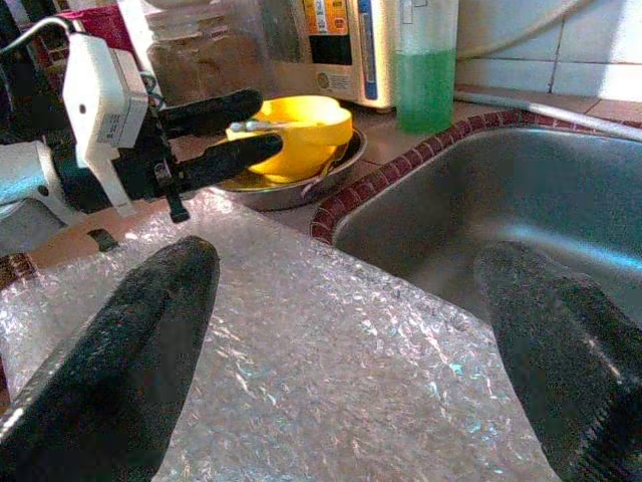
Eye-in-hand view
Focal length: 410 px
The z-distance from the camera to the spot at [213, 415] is 170mm.
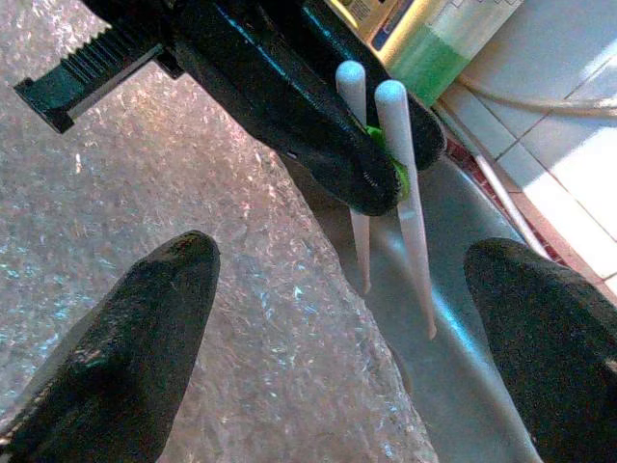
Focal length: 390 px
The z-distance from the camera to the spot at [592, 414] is 60mm.
